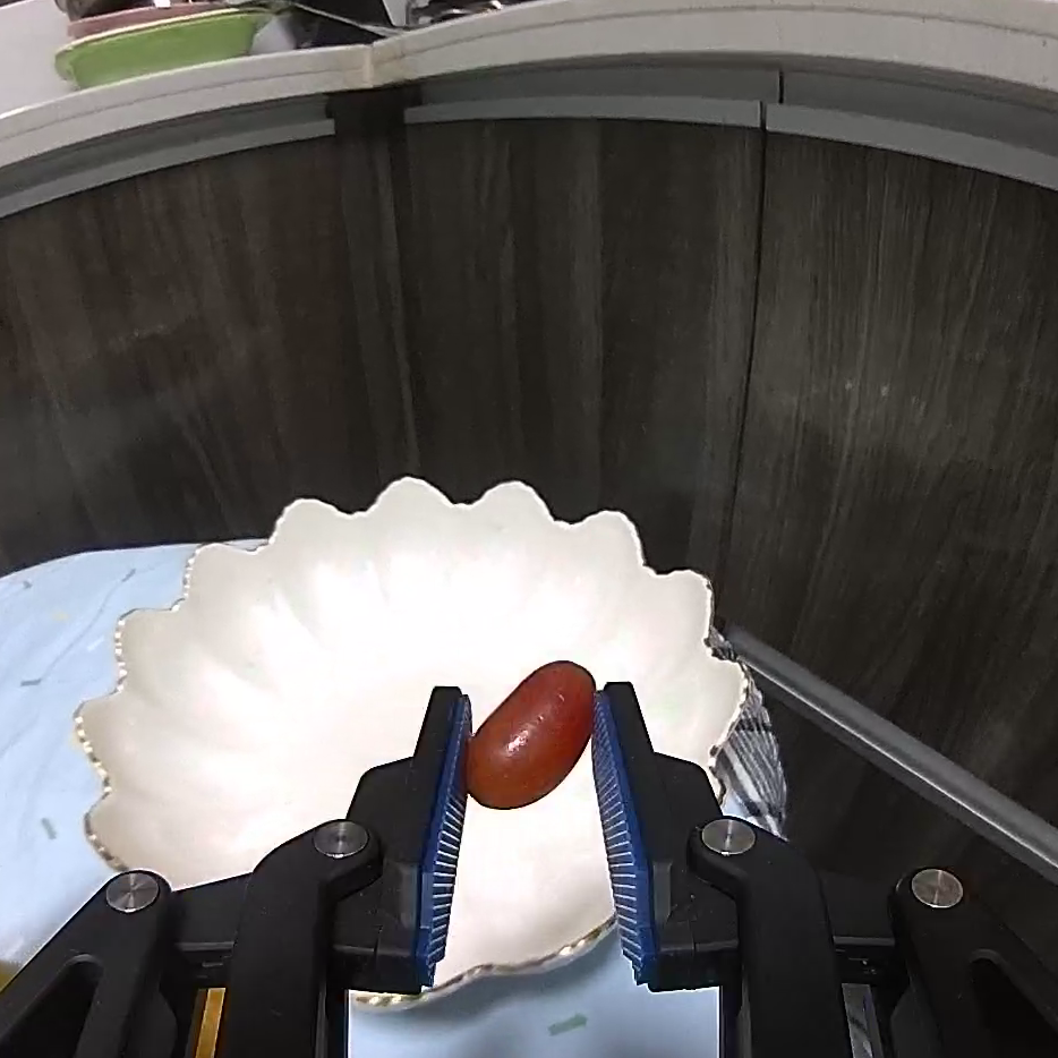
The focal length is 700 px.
the way the white scalloped bowl at (295, 664) has to move sideways to be horizontally centred in the shot: right.
In the photo, the small red-brown date appears, relative to the white scalloped bowl at (295, 664), more to the right.
Pushing the small red-brown date to the white scalloped bowl at (295, 664) moves it, in depth from the camera, farther
